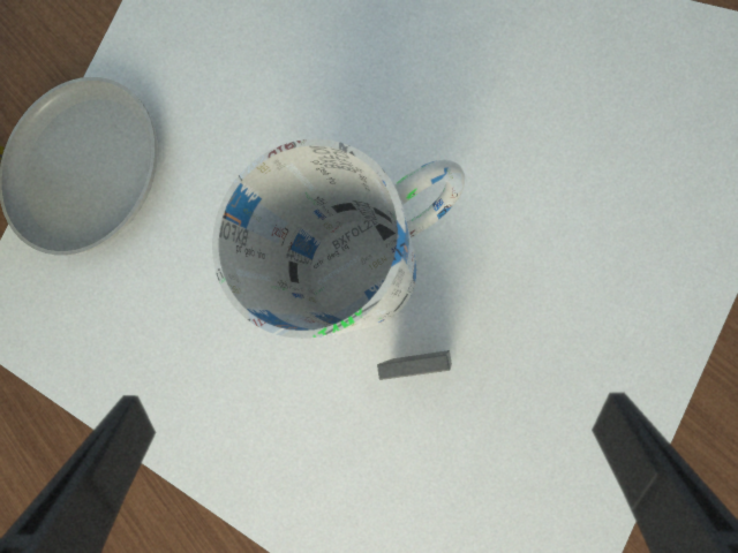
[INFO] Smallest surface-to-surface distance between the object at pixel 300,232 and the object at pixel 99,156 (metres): 0.135 m
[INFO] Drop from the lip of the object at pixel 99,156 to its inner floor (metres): 0.011 m
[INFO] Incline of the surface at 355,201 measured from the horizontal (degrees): 87 degrees
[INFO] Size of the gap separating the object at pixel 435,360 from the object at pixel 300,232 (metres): 0.020 m
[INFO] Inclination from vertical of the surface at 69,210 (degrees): 90 degrees
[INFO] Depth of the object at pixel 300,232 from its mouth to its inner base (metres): 0.104 m
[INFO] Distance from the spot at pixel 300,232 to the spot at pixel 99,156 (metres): 0.206 m
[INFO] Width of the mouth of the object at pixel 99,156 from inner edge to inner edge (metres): 0.141 m
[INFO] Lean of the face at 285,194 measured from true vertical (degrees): 3 degrees
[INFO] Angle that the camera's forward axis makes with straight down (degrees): 14 degrees
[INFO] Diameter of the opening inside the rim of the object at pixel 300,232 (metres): 0.081 m
